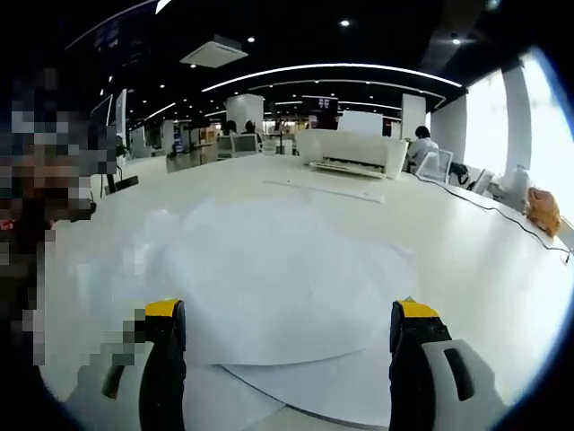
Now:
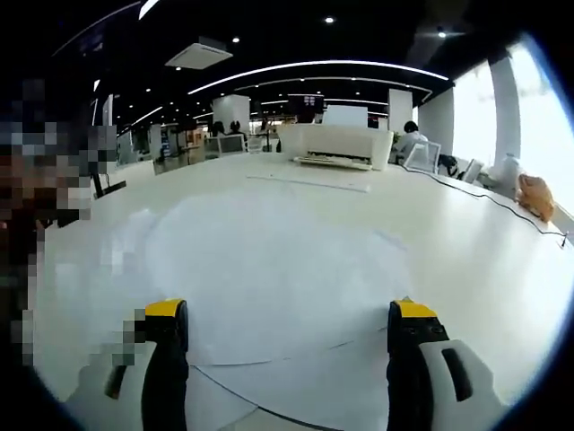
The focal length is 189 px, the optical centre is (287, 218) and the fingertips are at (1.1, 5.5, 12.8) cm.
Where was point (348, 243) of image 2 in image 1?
[363, 254]
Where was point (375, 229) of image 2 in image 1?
[386, 239]
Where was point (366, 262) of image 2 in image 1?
[378, 273]
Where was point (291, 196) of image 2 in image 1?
[307, 202]
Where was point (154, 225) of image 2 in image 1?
[169, 226]
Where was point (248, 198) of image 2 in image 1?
[268, 205]
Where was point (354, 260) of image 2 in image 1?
[368, 271]
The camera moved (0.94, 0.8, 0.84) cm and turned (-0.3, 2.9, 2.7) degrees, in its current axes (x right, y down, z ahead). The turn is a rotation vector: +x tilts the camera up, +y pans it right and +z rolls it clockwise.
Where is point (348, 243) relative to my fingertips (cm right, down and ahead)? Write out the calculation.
Match in image 1: (363, 254)
Lens distortion: small
Corrected for the turn = (363, 254) rotated by (0.3, -2.9, -2.7) degrees = (354, 249)
Parallax in x = 354 − 348 = 6 px, too small to triangulate
Depth ≈ 18.4 cm
Right of the camera ≈ 6.2 cm
Down from the camera ≈ 2.6 cm
From the fingertips = (right, down, depth) − fingertips = (6.2, 2.6, 18.4) − (1.1, 5.5, 12.8) = (5.1, -2.9, 5.6) cm
Between the fingers? no
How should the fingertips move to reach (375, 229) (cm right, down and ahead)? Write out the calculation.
Match in image 1: (386, 239)
Lens distortion: small
Corrected for the turn = (386, 239) rotated by (0.3, -2.9, -2.7) degrees = (375, 233)
Parallax in y = 233 − 229 = 4 px, too small to triangulate
Depth ≈ 21.2 cm
Right of the camera ≈ 10.7 cm
Down from the camera ≈ 1.3 cm
From the fingertips = (right, down, depth) − fingertips = (10.7, 1.3, 21.2) − (1.1, 5.5, 12.8) = (9.6, -4.2, 8.4) cm
Between the fingers? no
